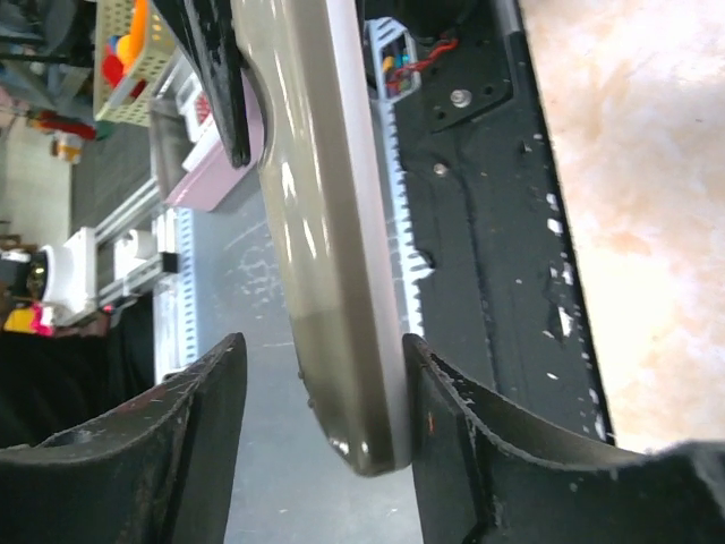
The distance between the lens and pixel (642, 166) is 29.1 centimetres.
The distance between the lens and pixel (611, 379) is 29.3 centimetres.
The distance between the lens and pixel (327, 370) is 11.1 centimetres.
